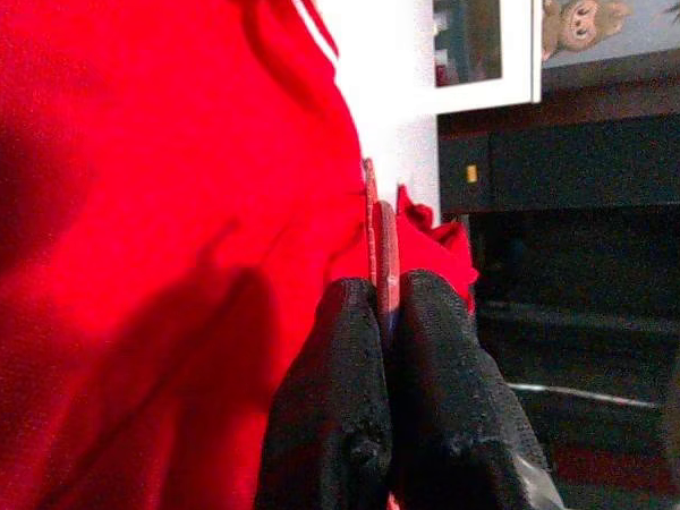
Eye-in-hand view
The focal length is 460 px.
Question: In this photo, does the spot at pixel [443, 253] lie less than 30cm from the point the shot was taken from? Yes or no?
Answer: No.

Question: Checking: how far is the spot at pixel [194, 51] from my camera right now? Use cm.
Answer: 15cm.

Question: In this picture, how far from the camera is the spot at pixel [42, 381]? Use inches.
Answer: 4in.

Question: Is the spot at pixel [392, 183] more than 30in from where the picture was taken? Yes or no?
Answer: No.

